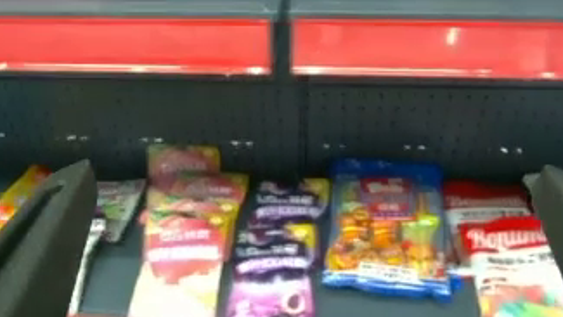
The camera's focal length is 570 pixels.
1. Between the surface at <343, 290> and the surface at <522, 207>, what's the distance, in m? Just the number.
0.295
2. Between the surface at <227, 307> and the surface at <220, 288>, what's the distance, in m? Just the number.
0.034
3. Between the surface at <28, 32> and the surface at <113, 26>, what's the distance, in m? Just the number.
0.070
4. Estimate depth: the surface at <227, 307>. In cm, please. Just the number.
70.3
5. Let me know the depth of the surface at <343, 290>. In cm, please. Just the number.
72.3
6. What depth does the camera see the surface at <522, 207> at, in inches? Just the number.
32.1
